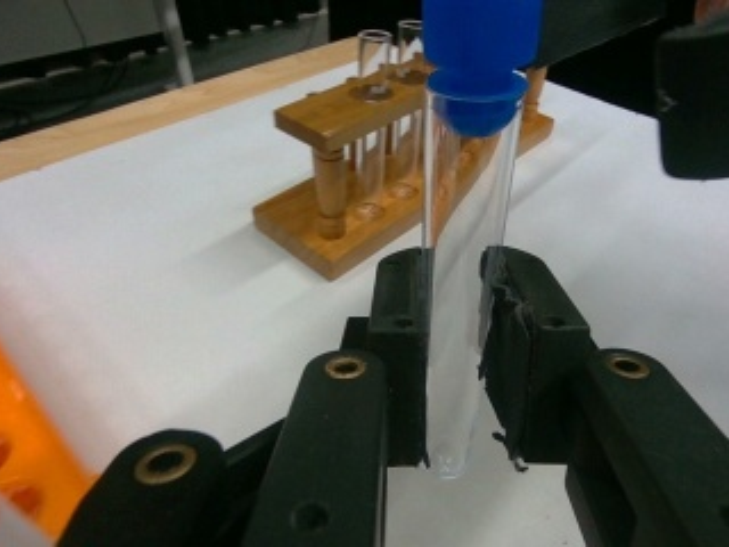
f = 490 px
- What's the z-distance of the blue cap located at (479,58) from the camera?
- Its depth is about 5cm.
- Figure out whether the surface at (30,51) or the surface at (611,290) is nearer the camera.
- The surface at (611,290) is closer to the camera.
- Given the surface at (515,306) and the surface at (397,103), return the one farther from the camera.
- The surface at (397,103) is further away.
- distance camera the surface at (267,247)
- Looks like 29cm.
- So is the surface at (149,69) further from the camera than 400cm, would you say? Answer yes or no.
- no
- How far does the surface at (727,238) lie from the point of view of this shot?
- Its depth is about 30cm.
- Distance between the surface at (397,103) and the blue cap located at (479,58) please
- I'd say 19cm.
